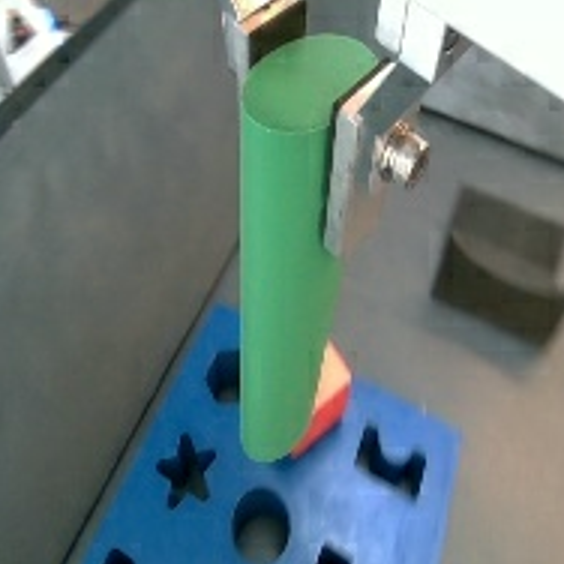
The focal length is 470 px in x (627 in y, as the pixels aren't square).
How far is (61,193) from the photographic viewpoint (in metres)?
0.400

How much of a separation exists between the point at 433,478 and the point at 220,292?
0.253m

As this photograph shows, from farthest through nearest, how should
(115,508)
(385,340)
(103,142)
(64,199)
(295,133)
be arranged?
1. (385,340)
2. (103,142)
3. (64,199)
4. (115,508)
5. (295,133)

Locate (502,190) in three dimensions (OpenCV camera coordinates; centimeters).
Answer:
(27.0, -8.4, 57.5)

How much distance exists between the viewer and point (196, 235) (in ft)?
1.607

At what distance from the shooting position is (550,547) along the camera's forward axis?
382 millimetres

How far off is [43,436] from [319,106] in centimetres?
34.4

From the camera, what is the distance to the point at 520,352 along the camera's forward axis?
46.8 centimetres

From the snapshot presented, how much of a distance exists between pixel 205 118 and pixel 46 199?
185 mm

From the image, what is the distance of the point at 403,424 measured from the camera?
380 millimetres

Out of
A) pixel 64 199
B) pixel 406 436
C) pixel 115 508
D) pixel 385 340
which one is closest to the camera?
pixel 115 508

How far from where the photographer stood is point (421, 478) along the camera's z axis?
366 millimetres

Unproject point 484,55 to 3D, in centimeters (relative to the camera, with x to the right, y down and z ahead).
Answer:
(26.3, -22.1, 60.9)

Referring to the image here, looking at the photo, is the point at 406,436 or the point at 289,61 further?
the point at 406,436

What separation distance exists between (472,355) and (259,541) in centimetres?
24.8

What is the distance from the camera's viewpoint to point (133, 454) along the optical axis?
417 millimetres

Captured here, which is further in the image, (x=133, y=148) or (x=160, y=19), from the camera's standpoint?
(x=160, y=19)

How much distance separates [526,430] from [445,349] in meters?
0.089

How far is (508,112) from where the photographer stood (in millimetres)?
602

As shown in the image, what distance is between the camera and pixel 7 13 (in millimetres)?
510

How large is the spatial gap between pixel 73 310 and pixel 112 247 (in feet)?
0.184

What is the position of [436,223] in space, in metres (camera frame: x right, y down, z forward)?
(0.180, -0.051, 0.549)

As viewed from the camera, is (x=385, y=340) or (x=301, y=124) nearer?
(x=301, y=124)
